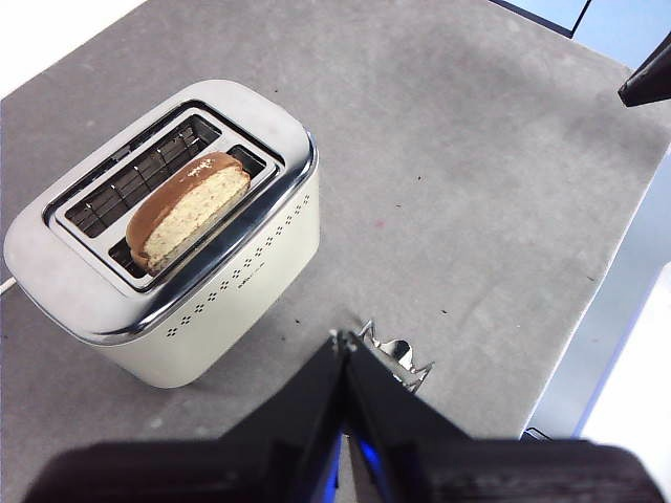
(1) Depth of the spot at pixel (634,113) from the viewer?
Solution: approx. 68.3cm
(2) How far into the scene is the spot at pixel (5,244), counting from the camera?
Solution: approx. 36.4cm
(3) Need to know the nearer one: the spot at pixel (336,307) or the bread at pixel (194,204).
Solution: the bread at pixel (194,204)
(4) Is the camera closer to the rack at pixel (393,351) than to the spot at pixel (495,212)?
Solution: yes
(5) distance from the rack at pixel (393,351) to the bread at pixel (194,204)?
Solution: approx. 26.6cm
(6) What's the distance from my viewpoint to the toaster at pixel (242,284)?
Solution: approx. 41.8cm
